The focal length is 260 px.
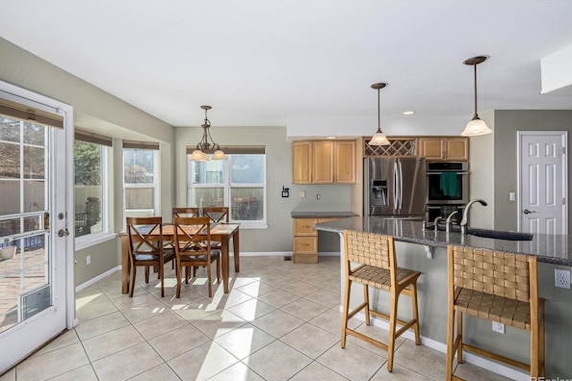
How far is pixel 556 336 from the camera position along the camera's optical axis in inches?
66.9

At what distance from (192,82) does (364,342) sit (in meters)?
2.93

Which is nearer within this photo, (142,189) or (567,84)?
(567,84)

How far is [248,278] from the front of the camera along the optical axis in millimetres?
3743

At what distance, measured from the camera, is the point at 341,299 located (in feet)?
9.62

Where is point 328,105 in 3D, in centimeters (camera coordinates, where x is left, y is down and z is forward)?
(-58, -115, 354)

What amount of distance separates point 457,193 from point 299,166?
8.33 feet

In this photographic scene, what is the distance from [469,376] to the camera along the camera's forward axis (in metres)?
1.86

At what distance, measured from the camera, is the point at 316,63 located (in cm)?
225

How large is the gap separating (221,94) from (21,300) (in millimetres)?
2581

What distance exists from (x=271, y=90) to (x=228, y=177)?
7.61 ft

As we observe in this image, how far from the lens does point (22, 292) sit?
6.82 feet

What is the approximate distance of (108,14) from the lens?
1.56 meters

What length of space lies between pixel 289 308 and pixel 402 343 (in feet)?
3.69

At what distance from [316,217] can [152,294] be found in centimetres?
255

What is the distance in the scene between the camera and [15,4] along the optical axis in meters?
1.48

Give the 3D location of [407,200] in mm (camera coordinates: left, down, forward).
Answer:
(-1884, 151, 4112)

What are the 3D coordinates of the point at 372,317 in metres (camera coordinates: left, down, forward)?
(-0.81, 1.20, 2.53)

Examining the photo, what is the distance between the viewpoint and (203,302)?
9.84 ft

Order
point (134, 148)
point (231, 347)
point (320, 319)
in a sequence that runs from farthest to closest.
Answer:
point (134, 148) > point (320, 319) > point (231, 347)

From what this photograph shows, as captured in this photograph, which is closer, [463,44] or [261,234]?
[463,44]

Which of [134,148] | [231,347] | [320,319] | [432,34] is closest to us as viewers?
[432,34]

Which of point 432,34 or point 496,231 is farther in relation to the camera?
point 496,231
